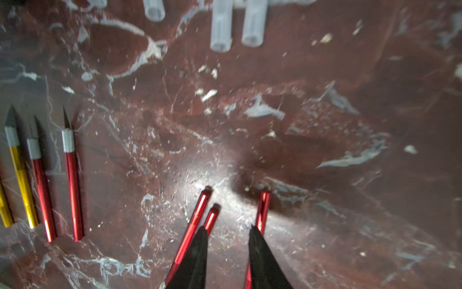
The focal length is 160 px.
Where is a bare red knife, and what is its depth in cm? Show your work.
Location: (68, 133)
Opposite edges: (65, 110), (80, 239)
Apparent size = √((80 - 65)² + (239 - 110)²) = 130 px
Physical size ≈ 13.2 cm
Depth = focal length × physical size / apparent size = 160 × 13.2 / 130 = 16.2 cm
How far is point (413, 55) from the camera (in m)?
0.084
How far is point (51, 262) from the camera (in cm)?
20.8
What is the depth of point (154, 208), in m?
0.148
